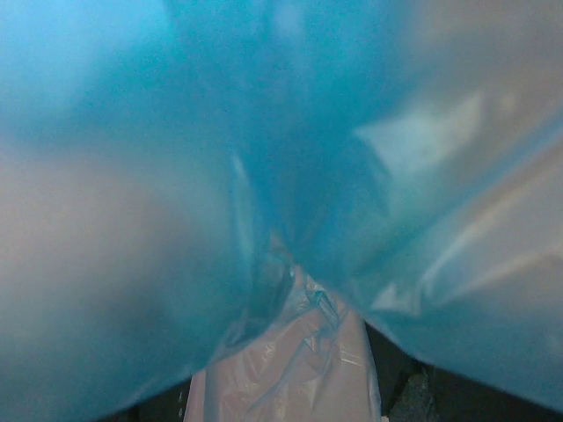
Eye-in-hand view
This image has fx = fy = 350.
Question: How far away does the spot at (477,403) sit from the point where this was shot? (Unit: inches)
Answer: Around 2.4 inches

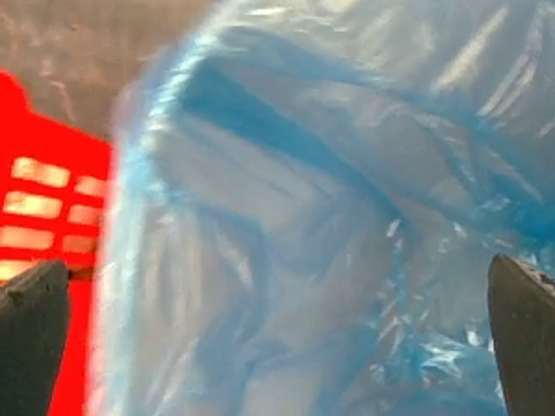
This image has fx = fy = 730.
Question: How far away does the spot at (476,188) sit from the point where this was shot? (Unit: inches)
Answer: Around 11.5 inches

